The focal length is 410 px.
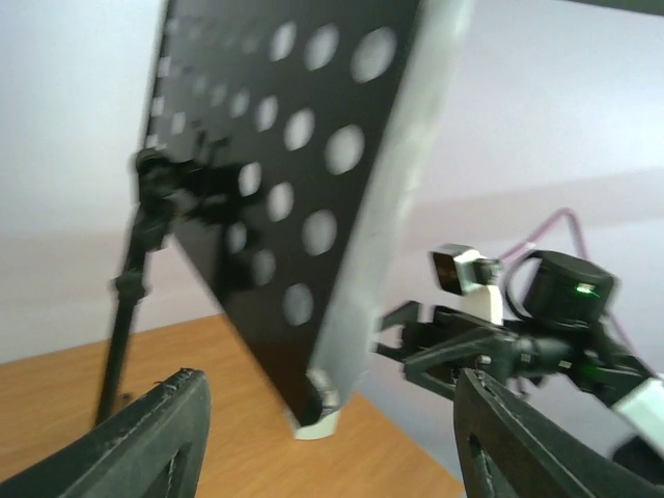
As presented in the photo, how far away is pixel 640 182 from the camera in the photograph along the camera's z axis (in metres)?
0.67

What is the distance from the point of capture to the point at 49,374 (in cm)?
73.8

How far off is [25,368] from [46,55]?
542 millimetres

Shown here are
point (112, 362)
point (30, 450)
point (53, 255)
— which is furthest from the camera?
point (53, 255)

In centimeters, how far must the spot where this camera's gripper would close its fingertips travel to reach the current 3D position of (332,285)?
10.1

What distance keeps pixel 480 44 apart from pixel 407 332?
2.239ft

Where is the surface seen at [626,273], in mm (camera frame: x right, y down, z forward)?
(513, 47, 693)

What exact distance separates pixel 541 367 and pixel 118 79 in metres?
0.71

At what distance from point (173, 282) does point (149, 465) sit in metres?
0.92

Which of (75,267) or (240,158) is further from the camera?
(75,267)

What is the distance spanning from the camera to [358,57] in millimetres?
184

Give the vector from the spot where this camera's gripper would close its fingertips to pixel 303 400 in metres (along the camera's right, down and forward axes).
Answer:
(-0.014, 0.047, 0.115)

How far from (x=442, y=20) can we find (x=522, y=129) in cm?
72.4

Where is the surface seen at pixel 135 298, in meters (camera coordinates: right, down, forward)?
(-0.153, 0.041, 0.320)

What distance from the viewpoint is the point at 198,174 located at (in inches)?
12.75

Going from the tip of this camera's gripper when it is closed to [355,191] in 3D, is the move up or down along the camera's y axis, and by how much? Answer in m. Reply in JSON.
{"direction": "up", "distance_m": 0.058}

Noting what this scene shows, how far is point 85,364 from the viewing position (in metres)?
0.79

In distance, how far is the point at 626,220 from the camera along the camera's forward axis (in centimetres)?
68.9

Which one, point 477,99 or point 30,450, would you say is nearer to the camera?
point 30,450

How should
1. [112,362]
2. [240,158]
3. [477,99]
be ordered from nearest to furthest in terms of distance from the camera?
[240,158], [112,362], [477,99]

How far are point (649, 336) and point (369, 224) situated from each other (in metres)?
0.74

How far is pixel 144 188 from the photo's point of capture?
0.974 ft

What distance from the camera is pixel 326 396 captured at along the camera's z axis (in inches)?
8.17

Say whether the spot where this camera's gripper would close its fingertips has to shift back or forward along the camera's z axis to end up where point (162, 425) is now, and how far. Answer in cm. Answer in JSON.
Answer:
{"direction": "back", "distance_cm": 2.0}

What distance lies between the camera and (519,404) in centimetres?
7.4

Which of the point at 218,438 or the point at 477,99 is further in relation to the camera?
the point at 477,99

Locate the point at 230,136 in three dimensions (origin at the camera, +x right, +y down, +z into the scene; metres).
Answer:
(-0.071, -0.079, 0.293)
